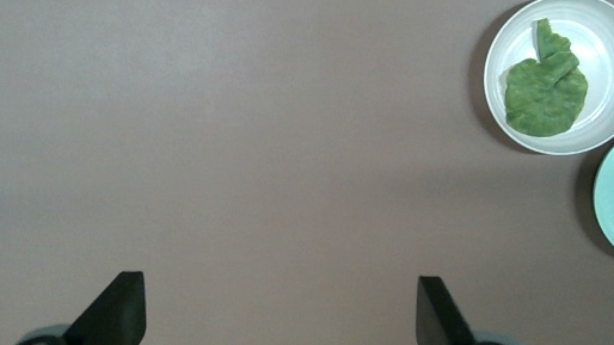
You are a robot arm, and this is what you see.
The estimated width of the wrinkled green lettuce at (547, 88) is 3.9 inches.
